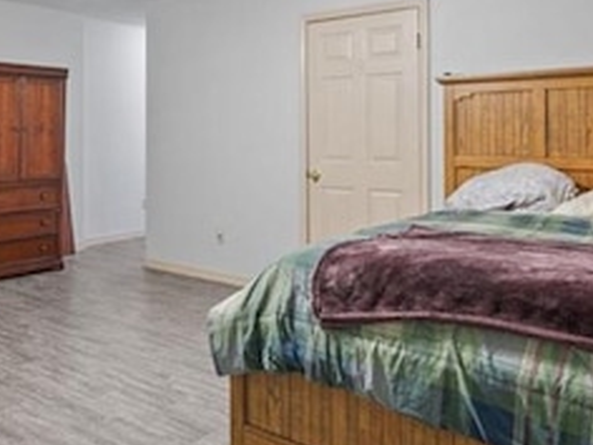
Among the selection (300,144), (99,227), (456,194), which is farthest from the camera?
(99,227)

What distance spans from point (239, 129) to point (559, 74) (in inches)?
92.0

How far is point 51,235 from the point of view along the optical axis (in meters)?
5.52

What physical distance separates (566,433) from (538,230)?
4.21 feet

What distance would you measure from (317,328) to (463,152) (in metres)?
2.44

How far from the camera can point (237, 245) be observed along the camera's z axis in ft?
17.8

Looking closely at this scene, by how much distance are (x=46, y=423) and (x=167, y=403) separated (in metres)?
0.55

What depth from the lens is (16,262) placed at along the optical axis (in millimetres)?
5215

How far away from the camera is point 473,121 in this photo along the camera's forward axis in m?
4.32

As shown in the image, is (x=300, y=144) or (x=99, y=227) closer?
(x=300, y=144)

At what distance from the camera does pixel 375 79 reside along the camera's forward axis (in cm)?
465

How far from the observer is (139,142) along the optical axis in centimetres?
742

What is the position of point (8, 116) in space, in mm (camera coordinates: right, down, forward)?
(-2433, -881, 5018)

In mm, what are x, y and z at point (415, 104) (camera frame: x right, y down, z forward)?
(747, -825, 4541)

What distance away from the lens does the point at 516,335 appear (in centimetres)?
197

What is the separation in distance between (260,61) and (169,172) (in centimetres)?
135

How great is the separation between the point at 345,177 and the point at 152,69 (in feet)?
7.04

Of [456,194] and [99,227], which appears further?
[99,227]

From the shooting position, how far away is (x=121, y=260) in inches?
243

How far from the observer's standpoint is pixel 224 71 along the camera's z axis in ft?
17.5

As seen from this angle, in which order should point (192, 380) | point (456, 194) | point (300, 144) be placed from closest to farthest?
1. point (192, 380)
2. point (456, 194)
3. point (300, 144)

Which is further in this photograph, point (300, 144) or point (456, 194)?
point (300, 144)

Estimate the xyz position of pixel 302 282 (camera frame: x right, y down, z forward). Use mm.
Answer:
(-7, 190, 2329)
